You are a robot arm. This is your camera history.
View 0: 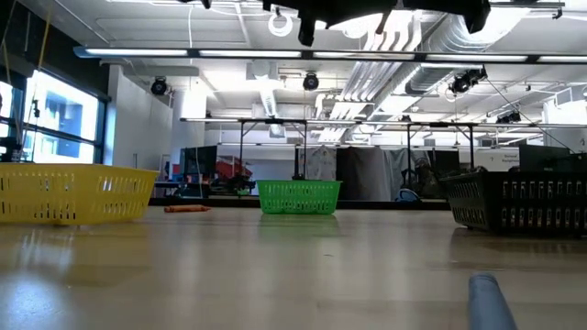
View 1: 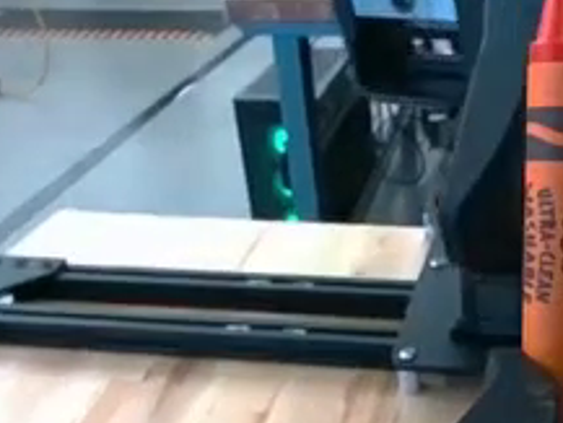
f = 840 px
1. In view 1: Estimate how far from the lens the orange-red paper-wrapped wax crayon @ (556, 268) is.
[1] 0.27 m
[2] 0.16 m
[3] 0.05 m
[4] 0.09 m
4
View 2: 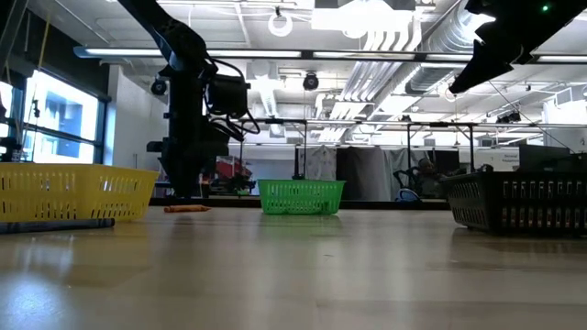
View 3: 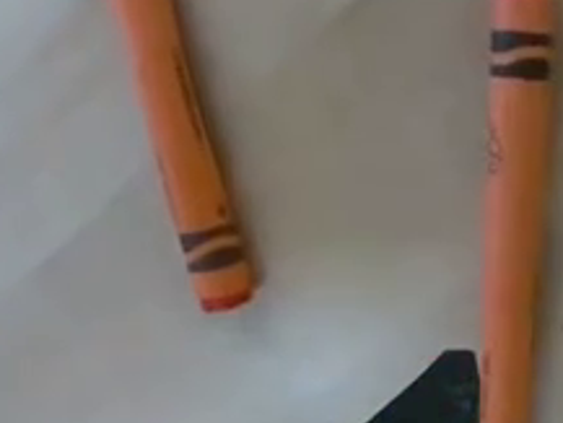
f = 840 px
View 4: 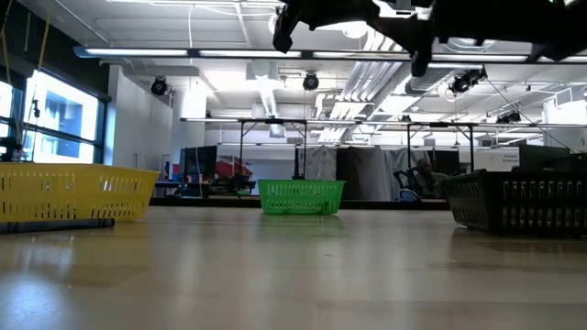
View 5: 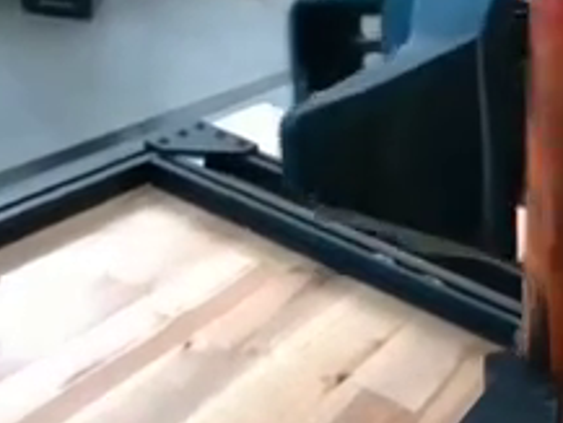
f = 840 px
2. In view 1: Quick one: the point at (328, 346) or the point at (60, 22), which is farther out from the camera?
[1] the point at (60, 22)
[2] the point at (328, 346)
1
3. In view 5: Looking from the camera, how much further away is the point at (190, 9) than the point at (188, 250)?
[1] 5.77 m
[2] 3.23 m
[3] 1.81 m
2
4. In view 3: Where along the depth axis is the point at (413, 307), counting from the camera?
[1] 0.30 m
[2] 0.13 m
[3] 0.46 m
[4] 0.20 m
2
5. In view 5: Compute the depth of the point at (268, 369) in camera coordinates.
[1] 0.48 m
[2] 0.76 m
1
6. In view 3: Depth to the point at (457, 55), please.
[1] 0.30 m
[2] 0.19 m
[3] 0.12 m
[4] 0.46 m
3
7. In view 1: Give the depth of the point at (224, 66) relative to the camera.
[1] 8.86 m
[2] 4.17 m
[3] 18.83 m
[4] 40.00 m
2
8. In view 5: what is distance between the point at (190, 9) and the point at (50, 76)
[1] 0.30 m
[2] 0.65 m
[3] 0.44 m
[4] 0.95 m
4
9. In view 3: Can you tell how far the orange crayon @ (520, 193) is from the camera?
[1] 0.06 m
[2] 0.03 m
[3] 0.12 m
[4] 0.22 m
3
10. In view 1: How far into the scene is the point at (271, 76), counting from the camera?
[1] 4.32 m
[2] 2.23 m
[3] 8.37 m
2
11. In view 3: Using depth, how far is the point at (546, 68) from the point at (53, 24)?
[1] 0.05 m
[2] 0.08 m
2
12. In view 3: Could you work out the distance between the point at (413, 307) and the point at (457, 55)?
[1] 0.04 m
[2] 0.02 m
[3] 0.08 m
1
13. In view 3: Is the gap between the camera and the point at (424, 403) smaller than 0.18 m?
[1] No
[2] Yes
2
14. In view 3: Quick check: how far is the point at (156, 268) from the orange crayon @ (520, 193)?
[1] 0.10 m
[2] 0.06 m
2
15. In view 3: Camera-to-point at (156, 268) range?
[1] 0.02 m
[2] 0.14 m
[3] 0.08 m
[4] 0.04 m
2
